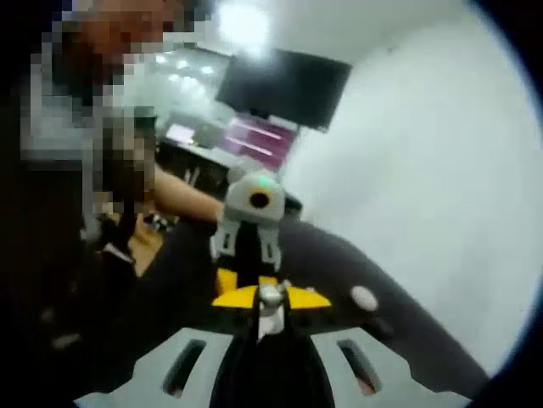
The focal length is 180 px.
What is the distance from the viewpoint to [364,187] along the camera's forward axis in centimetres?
85.8

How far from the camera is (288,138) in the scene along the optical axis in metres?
0.751

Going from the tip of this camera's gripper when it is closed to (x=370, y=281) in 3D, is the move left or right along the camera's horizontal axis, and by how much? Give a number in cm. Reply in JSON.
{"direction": "right", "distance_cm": 26.2}

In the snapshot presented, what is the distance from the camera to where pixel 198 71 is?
6.335ft

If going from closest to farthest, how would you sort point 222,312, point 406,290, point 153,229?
point 222,312, point 406,290, point 153,229

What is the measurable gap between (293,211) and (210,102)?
188.7 cm

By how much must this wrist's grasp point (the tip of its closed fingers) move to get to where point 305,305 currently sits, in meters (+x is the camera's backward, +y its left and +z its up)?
(0.043, -0.007, 0.001)

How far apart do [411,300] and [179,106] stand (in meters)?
2.863

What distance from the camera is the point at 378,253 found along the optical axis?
645 millimetres

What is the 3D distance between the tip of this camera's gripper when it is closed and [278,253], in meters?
0.097

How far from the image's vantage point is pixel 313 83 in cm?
61.7

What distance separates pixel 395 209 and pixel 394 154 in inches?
11.21

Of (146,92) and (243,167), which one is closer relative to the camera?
(243,167)

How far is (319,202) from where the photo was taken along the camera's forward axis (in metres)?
1.228

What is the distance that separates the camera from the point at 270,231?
0.251 meters

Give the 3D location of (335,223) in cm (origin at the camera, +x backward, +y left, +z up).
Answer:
(-99.0, -37.1, -11.2)

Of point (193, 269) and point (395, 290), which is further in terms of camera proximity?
point (395, 290)

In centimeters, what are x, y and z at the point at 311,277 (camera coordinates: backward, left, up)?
(-31.8, -7.7, -13.9)

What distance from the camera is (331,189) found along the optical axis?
114.1cm

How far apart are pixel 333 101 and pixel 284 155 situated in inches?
12.23

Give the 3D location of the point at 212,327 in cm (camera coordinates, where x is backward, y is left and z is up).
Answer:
(-6.1, 2.5, -5.3)

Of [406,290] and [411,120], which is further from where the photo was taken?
[411,120]

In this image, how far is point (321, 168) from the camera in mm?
1344

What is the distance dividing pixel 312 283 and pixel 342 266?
193mm

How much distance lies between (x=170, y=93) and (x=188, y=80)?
322mm

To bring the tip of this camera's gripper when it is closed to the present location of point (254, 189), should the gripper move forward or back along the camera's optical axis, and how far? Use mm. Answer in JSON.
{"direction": "forward", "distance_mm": 87}

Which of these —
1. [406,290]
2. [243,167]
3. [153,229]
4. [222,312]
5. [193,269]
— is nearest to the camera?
[222,312]
